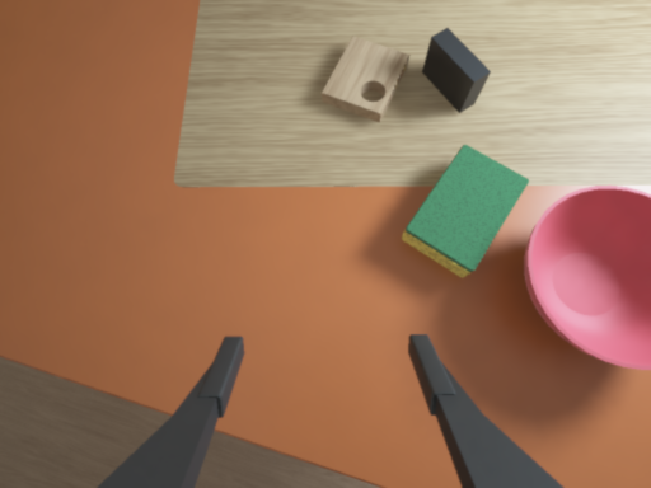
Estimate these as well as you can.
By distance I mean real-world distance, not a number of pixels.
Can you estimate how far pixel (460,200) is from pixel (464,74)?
approximately 12.5 centimeters
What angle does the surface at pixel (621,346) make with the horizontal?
approximately 52°
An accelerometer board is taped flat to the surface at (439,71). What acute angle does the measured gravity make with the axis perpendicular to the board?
approximately 90°
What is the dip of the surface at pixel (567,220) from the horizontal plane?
approximately 53°
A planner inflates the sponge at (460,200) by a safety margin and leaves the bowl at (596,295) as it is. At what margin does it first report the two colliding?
approximately 2.4 centimeters
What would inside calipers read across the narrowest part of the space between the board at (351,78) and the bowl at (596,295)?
approximately 18.1 centimeters
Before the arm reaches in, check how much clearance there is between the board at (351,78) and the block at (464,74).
approximately 1.8 centimeters
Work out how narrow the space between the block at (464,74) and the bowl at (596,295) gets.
approximately 13.4 centimeters
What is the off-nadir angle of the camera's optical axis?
approximately 17°
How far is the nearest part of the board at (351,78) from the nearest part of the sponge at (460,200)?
approximately 8.7 centimeters
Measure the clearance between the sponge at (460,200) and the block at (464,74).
approximately 5.5 centimeters
